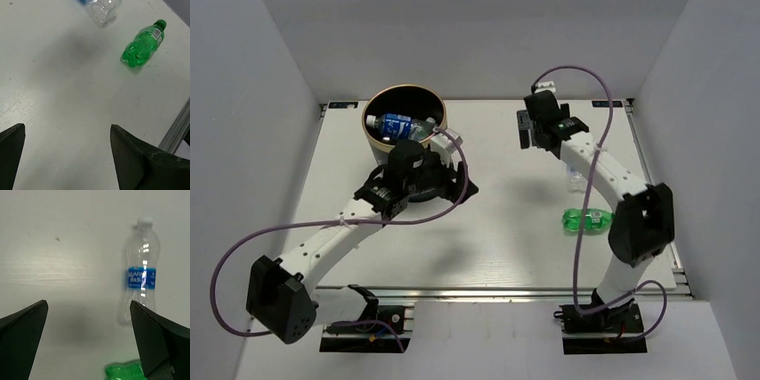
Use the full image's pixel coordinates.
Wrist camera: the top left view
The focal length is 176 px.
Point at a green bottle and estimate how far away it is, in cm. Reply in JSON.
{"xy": [141, 42], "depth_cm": 40.2}
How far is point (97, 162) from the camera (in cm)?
36.3
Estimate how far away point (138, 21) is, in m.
0.49
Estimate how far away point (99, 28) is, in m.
0.45
